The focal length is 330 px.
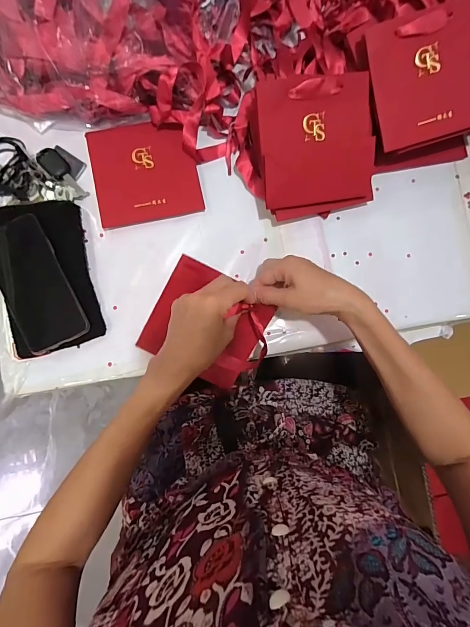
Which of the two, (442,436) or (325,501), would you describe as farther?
(442,436)

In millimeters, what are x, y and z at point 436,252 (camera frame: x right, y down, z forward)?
(289, -88, 480)

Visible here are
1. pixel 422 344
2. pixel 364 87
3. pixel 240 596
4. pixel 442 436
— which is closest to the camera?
pixel 240 596

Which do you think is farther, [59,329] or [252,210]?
[252,210]

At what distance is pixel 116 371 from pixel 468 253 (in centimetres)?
52.6

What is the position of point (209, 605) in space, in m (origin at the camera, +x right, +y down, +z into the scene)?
(-0.015, 0.171, 0.195)

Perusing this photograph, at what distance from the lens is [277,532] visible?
238 millimetres

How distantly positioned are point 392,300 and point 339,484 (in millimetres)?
274

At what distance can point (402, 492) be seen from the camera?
64.5cm

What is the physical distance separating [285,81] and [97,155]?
0.860 ft

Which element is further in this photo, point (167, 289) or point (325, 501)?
point (167, 289)

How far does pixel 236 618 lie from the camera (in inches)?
7.30

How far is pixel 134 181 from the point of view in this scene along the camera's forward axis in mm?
457

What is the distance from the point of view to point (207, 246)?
471 millimetres

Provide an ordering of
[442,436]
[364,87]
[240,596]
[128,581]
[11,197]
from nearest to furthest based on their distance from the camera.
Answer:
1. [240,596]
2. [128,581]
3. [442,436]
4. [364,87]
5. [11,197]

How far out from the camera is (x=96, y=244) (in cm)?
45.6

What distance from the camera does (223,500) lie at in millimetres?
286

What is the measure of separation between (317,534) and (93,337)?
343mm

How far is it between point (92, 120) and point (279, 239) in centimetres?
29.8

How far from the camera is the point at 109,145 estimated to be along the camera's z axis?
0.459 metres

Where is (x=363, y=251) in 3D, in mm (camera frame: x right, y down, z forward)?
(184, -89, 479)

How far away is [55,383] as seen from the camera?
44.3 centimetres

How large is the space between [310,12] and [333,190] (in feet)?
0.888
